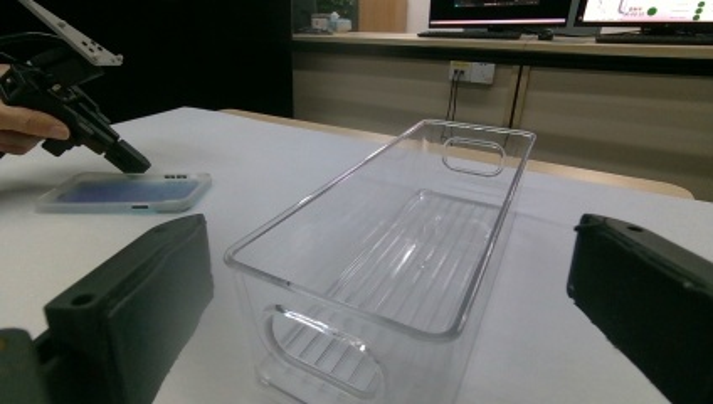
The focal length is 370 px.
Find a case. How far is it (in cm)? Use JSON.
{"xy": [126, 192], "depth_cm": 36.2}
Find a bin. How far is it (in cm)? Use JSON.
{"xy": [396, 253], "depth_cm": 27.7}
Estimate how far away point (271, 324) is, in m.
0.149
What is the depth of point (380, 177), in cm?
27.6
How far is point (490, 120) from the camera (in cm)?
147.5
